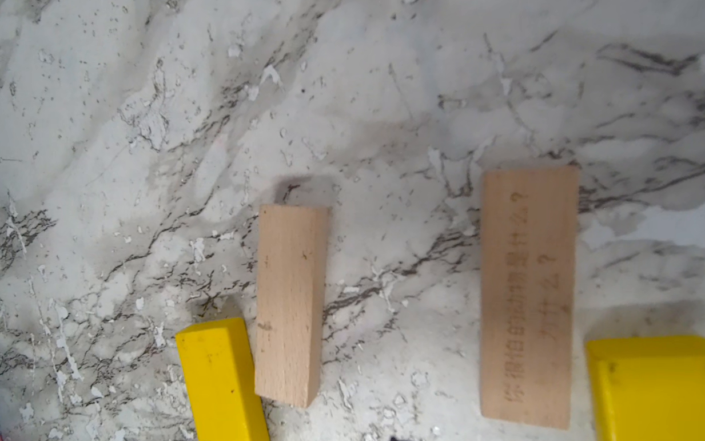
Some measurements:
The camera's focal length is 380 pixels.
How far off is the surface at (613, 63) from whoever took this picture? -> Its depth is about 0.132 meters.
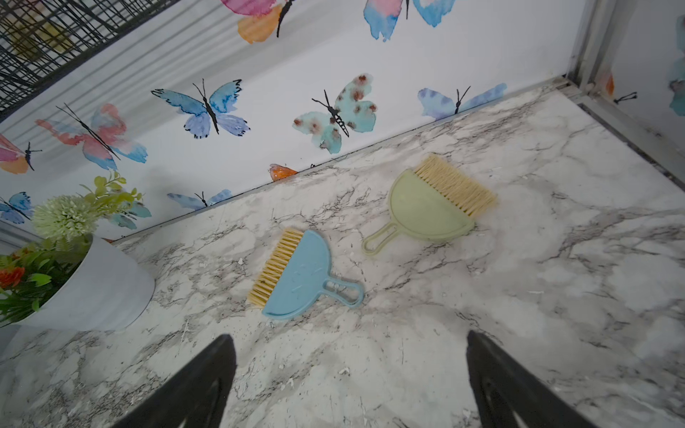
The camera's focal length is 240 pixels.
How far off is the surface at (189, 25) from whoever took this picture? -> Its depth is about 0.317 meters.
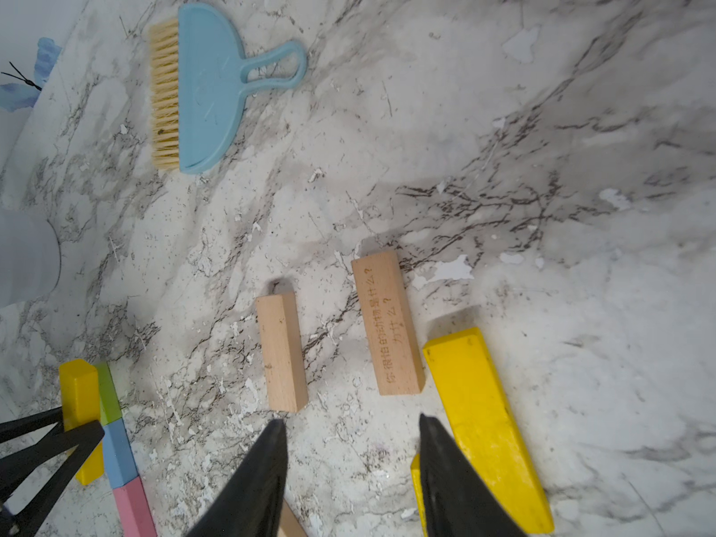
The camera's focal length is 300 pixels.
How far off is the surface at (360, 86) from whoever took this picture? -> Its depth is about 0.184 meters.
